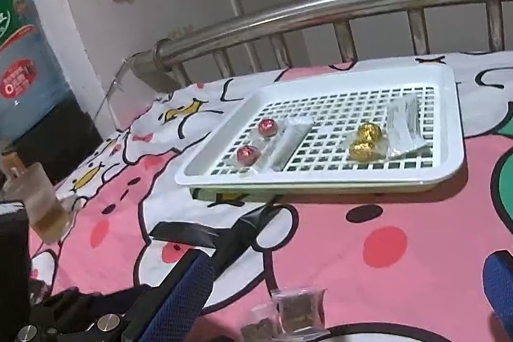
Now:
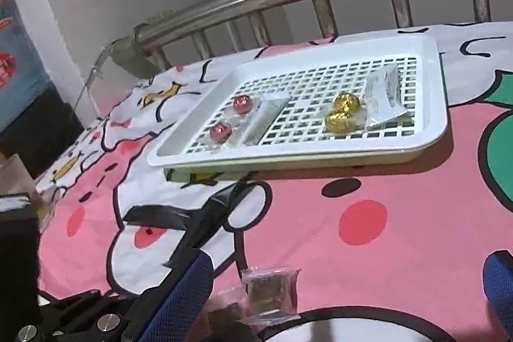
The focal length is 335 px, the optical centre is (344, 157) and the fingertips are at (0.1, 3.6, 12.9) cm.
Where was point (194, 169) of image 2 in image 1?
[222, 190]
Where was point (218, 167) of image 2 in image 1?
[245, 190]
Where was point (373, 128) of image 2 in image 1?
[394, 158]
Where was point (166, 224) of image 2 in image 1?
[193, 241]
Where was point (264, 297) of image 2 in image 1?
[296, 316]
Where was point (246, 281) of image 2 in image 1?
[277, 300]
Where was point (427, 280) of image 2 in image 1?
[443, 300]
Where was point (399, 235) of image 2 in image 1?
[417, 259]
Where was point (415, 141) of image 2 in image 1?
[434, 173]
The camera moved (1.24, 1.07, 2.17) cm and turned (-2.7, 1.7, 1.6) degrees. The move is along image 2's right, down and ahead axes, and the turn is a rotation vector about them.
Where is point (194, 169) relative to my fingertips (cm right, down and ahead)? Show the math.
Same point in image 1: (222, 190)
Lens distortion: too large to triangulate
Estimated depth ≈ 33.3 cm
Right of the camera ≈ -16.0 cm
Down from the camera ≈ 1.3 cm
From the fingertips = (right, down, depth) - fingertips = (-16.0, 1.3, 33.3) - (0.1, 3.6, 12.9) = (-16.1, -2.3, 20.4) cm
Between the fingers? no
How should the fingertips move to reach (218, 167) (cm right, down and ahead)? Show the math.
Same point in image 1: (245, 190)
Lens distortion: too large to triangulate
Estimated depth ≈ 32.1 cm
Right of the camera ≈ -12.7 cm
Down from the camera ≈ 1.0 cm
From the fingertips = (right, down, depth) - fingertips = (-12.7, 1.0, 32.1) - (0.1, 3.6, 12.9) = (-12.8, -2.6, 19.2) cm
Between the fingers? no
